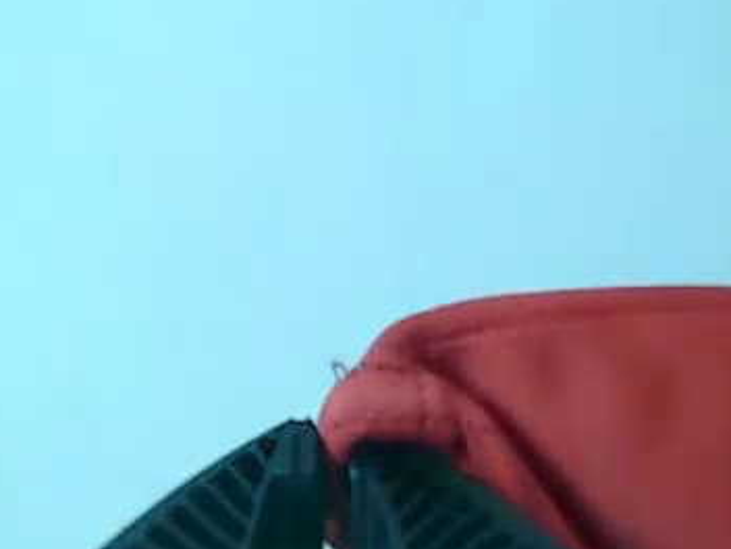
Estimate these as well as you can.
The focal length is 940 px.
point x=335, y=217 observed depth = 0.458 metres
point x=3, y=425 z distance from camera = 0.474 metres
point x=613, y=177 distance from lens = 0.472 metres
depth to point x=264, y=342 = 0.477 metres
measured depth of point x=154, y=545 = 0.103 metres
camera-to-point x=71, y=73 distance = 0.418 metres
